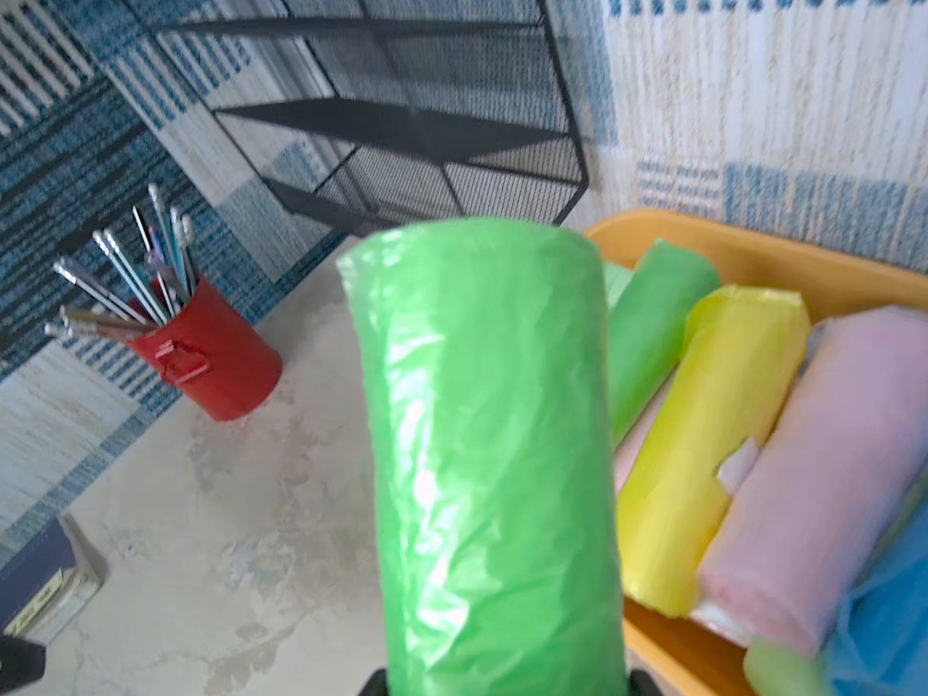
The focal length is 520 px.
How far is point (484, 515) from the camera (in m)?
0.07
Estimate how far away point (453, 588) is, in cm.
7.3
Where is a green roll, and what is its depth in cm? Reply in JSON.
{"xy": [477, 298], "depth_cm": 7.3}
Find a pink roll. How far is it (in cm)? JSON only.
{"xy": [867, 407], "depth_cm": 20.3}
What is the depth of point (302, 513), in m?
0.44
